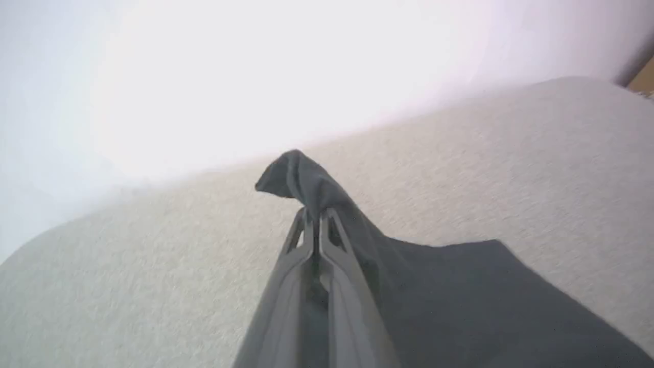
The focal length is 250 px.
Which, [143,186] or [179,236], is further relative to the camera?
[143,186]

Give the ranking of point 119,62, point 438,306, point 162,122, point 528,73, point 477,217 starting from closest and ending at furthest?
point 438,306 < point 477,217 < point 119,62 < point 162,122 < point 528,73

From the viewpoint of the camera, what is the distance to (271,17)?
0.342m

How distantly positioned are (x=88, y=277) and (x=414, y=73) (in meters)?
0.576

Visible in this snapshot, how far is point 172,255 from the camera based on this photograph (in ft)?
0.901

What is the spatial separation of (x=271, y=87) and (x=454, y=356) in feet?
1.344

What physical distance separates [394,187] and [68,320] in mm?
375

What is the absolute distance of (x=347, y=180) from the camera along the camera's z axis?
33.8 cm

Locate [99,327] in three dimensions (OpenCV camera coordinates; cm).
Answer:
(-21.1, 13.9, 22.5)

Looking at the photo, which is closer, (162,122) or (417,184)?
(417,184)

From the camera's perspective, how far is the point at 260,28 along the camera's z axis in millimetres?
348

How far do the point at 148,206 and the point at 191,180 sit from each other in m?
0.158

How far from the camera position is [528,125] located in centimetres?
41.5

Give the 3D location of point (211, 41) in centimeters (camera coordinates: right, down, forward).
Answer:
(-15.5, -18.8, 33.9)

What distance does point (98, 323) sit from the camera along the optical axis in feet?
0.745

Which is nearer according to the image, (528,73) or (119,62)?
(119,62)

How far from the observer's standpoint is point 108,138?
38.7cm

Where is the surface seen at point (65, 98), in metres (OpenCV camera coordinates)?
(-0.355, -0.110, 0.329)

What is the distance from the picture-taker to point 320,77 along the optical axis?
429 millimetres

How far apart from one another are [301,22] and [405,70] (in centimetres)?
22.0

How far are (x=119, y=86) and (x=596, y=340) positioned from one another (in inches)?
22.76

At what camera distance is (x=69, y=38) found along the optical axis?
0.285 meters

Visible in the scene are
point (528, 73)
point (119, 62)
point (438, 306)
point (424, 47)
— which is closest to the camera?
point (438, 306)
